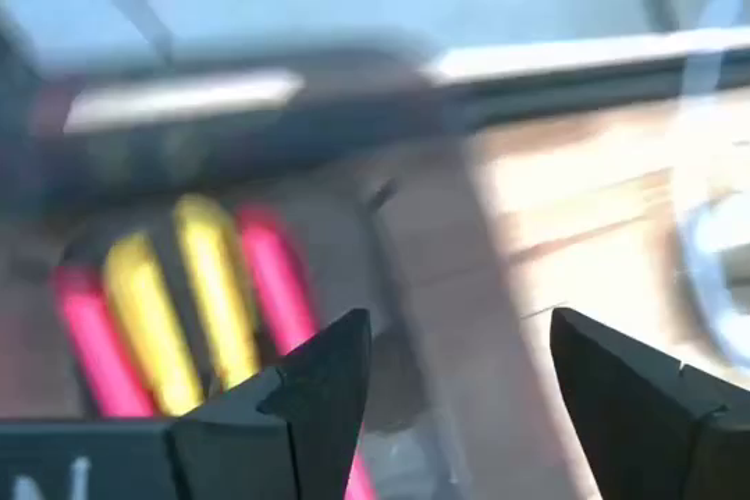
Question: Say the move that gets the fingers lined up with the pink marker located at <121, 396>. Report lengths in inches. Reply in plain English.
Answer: For the TCP to aim directly at the pink marker located at <121, 396>, the required in-plane correction is 4.3 inches to the left and 1.5 inches down.

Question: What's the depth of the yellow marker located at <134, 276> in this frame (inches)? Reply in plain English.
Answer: From the viewpoint of this photo, the yellow marker located at <134, 276> is 6.0 inches away.

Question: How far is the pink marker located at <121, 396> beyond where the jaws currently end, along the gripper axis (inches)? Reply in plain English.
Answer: Depth-wise, along the approach, the pink marker located at <121, 396> lies in front of the fingers by 0.9 inches.

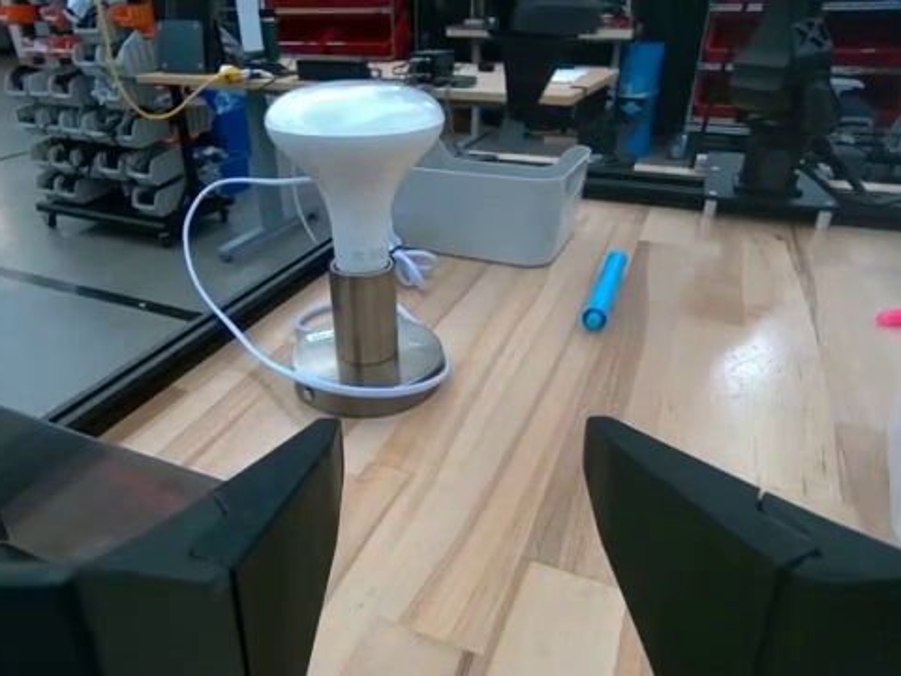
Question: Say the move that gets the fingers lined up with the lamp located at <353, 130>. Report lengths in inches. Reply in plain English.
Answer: For the TCP to aim directly at the lamp located at <353, 130>, the required in-plane correction is 1.6 inches to the left and 2.1 inches up.

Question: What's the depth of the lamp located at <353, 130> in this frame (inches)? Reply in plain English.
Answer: From the viewpoint of this photo, the lamp located at <353, 130> is 11.5 inches away.

